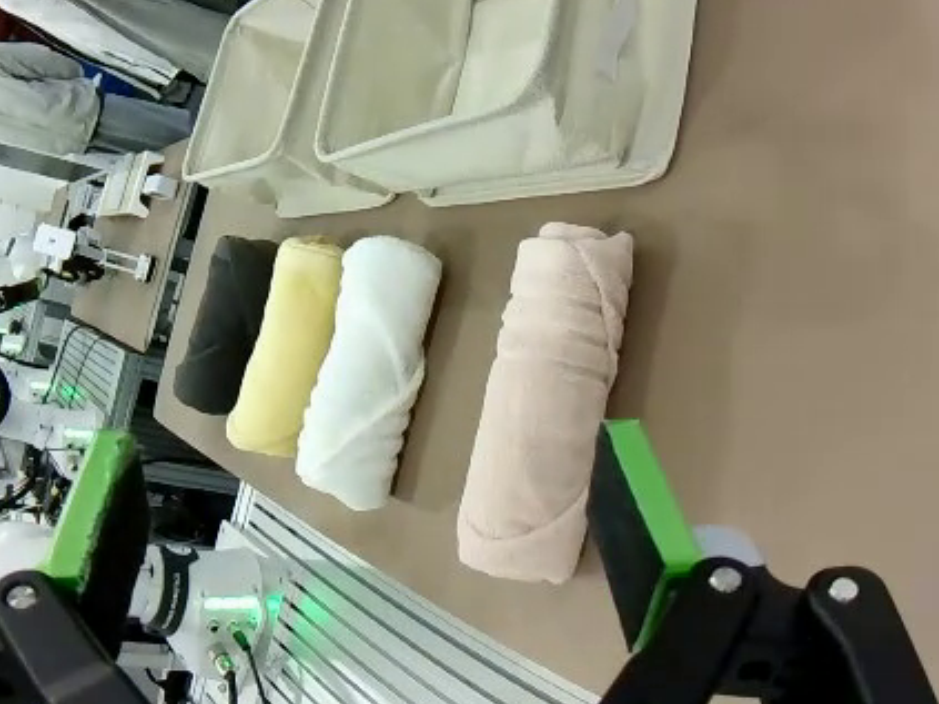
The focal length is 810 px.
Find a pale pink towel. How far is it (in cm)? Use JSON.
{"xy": [562, 332], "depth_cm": 45.9}
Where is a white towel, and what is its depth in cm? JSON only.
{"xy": [374, 367], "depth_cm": 61.5}
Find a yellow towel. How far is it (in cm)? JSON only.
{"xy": [296, 334], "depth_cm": 75.2}
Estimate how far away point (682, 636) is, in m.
0.083
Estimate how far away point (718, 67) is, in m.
0.484
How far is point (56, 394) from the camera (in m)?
2.576
